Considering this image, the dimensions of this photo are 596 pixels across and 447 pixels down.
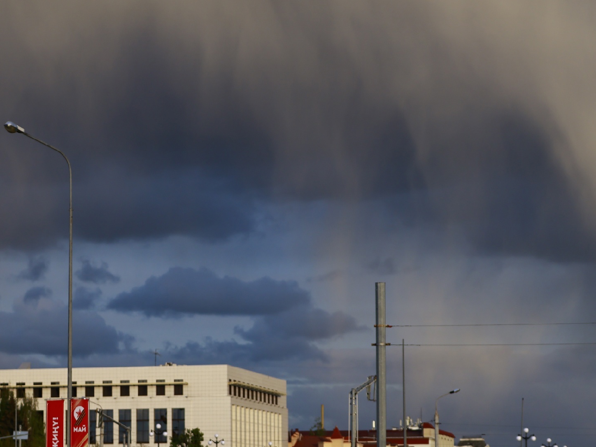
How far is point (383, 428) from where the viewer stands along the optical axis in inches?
1635

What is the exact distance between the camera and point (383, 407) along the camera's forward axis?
4203 centimetres

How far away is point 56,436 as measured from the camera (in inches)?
1585

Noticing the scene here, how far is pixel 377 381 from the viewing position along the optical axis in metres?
43.2

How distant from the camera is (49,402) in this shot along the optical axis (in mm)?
39012
